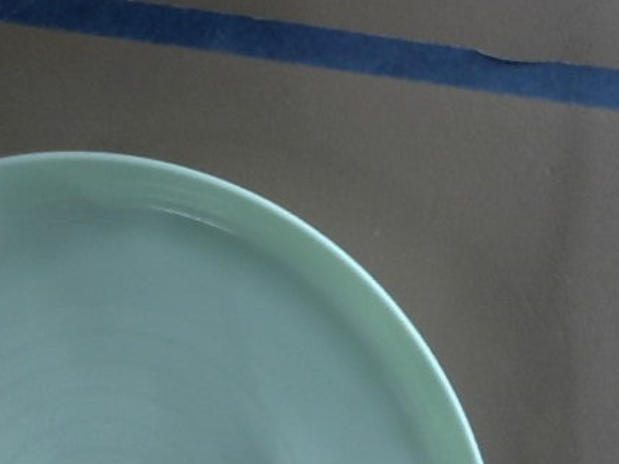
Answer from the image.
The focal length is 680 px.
The range from the camera to the spot at pixel 266,188 is 17.0 cm.
Measured point to point, the spot at pixel 279,113 and the spot at pixel 116,270 are 5.5 cm apart.
In camera coordinates, the spot at pixel 343,337 has a depth of 16.0 cm.
Seen from the camera, the spot at pixel 143,381 lies at a depth of 16.9 cm.
The photo places the spot at pixel 448,50 at a depth of 16.4 cm.
